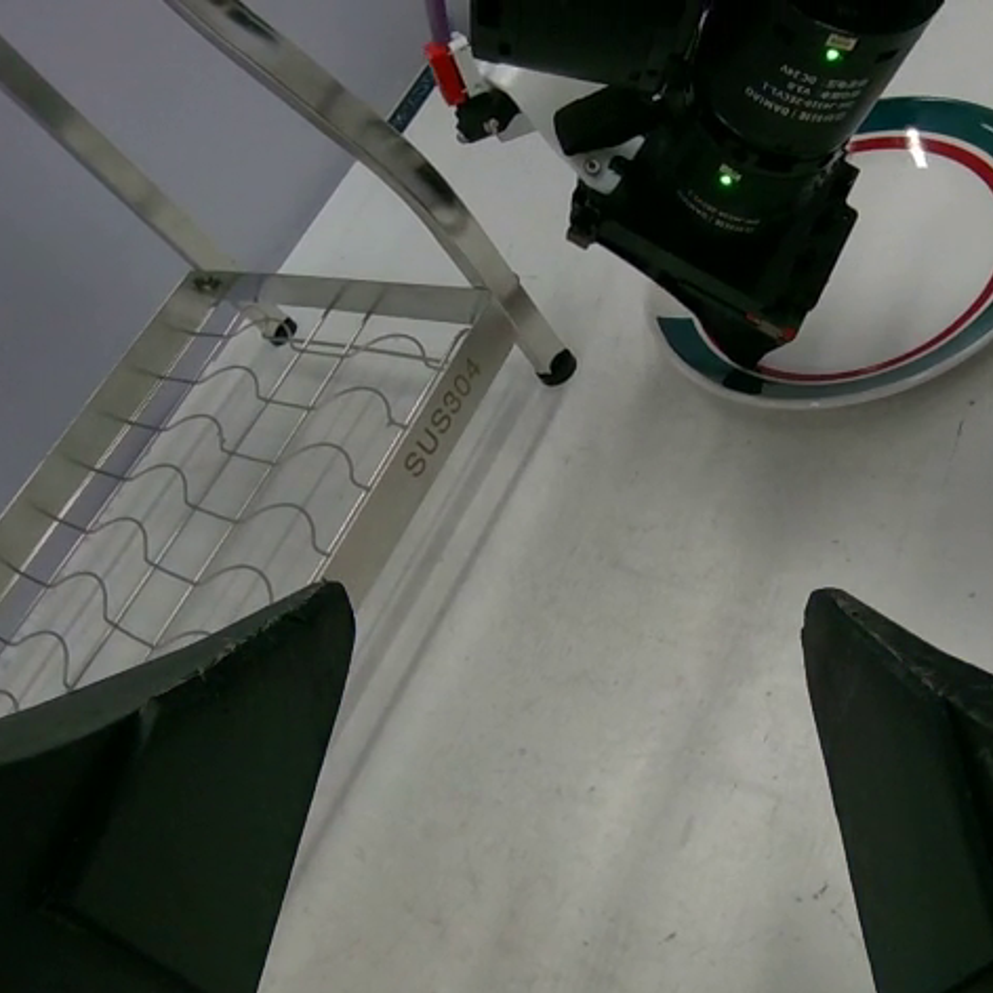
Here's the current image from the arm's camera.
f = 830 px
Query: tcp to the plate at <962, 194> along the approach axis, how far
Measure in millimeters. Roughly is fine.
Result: About 299mm.
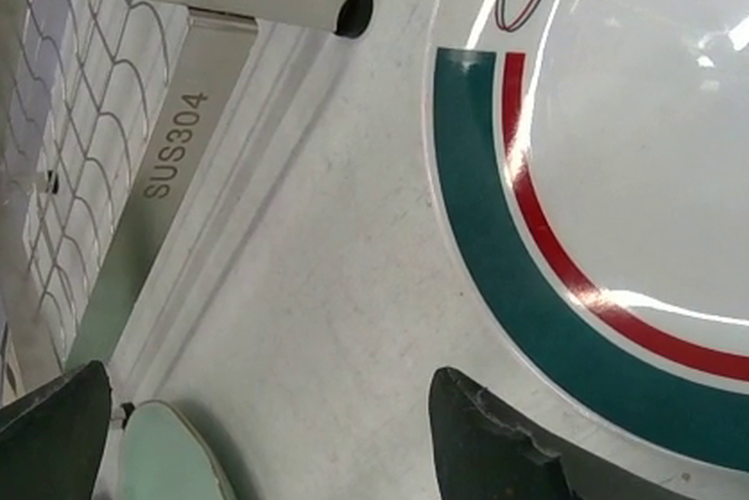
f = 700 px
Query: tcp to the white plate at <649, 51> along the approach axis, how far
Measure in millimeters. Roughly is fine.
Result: About 96mm.
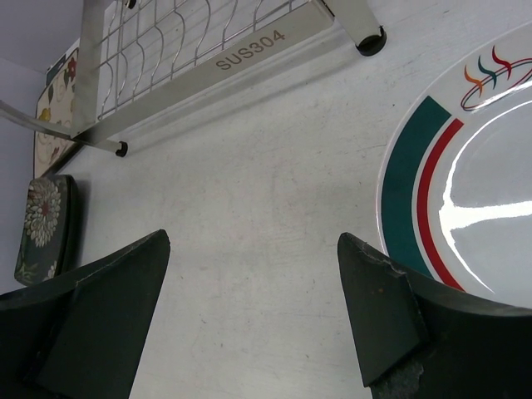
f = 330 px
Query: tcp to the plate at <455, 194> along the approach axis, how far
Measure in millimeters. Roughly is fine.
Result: About 51mm.
